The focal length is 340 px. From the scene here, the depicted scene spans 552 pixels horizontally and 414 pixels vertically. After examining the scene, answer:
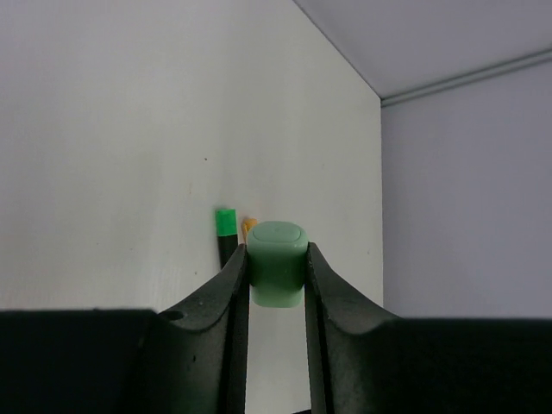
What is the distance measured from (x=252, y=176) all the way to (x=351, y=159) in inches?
12.90

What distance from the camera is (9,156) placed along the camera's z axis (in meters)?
0.260

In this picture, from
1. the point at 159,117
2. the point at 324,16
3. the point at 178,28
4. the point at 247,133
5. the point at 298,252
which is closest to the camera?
the point at 298,252

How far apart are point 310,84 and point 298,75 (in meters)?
0.036

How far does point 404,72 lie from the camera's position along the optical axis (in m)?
0.860

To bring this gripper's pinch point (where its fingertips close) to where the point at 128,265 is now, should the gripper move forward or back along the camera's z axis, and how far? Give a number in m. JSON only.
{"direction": "forward", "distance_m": 0.178}

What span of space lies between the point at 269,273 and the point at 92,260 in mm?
233

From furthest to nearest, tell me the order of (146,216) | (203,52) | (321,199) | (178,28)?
(321,199), (203,52), (178,28), (146,216)

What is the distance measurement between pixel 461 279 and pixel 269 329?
0.521 metres

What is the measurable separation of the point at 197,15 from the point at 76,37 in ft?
0.558

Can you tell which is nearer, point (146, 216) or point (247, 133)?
point (146, 216)

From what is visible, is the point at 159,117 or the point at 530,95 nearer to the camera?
the point at 159,117

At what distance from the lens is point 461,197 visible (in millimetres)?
804

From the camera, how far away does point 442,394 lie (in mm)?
31

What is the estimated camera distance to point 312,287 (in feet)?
0.348

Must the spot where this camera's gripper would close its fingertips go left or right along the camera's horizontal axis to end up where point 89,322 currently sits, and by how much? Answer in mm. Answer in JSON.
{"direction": "left", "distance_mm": 18}

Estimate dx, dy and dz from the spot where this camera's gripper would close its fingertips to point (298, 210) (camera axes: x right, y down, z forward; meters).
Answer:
(0.031, -0.017, 0.411)

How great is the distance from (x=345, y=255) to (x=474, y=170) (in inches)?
15.77

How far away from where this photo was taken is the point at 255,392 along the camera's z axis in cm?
44.6

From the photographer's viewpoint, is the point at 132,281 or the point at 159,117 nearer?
the point at 132,281

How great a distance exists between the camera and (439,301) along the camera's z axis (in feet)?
2.592

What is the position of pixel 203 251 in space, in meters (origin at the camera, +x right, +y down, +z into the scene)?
(-0.091, 0.050, 0.400)

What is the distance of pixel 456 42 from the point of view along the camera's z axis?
0.746 metres

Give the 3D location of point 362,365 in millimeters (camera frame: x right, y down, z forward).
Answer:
(12, 23, 50)

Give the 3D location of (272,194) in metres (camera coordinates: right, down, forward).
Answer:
(-0.013, -0.021, 0.509)

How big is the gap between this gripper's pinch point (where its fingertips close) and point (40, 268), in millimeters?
228

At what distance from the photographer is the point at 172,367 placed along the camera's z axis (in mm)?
48
